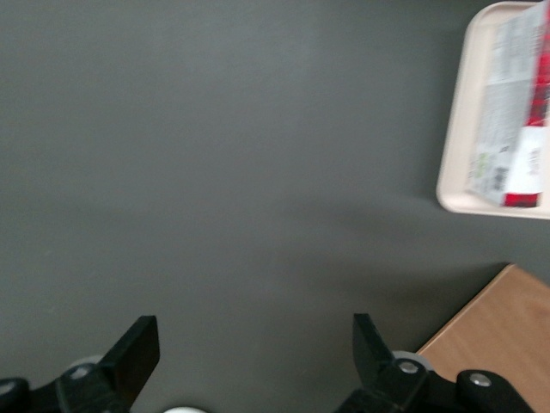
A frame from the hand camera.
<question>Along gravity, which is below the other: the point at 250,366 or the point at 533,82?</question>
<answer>the point at 250,366</answer>
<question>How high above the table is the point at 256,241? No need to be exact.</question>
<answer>approximately 0 centimetres</answer>
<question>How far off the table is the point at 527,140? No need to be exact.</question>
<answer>approximately 8 centimetres</answer>
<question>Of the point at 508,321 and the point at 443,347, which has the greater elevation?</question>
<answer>the point at 508,321</answer>
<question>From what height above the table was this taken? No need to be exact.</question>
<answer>approximately 49 centimetres</answer>
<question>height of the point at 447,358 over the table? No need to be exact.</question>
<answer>approximately 6 centimetres</answer>
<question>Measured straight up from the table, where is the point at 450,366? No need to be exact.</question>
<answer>approximately 7 centimetres</answer>
